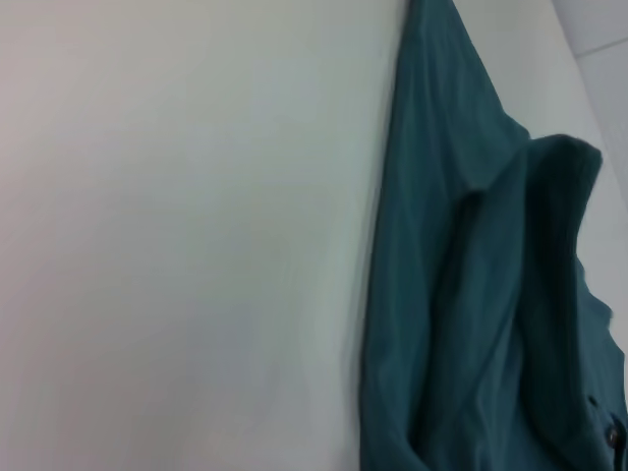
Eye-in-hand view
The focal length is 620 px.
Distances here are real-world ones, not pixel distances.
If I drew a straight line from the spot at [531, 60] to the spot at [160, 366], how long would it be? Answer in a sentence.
The straight-line distance between the spot at [531, 60] and the spot at [160, 366] is 614 mm.
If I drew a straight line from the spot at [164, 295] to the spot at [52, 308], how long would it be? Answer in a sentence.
The straight-line distance between the spot at [164, 295] and the spot at [52, 308] is 32 mm.
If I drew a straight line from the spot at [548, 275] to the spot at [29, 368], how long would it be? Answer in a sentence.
The straight-line distance between the spot at [548, 275] and the spot at [29, 368] is 270 mm.
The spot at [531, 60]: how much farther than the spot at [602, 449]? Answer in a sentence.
The spot at [531, 60] is farther from the camera than the spot at [602, 449] by 322 mm.
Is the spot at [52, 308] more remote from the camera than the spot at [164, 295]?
no
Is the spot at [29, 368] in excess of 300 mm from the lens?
no
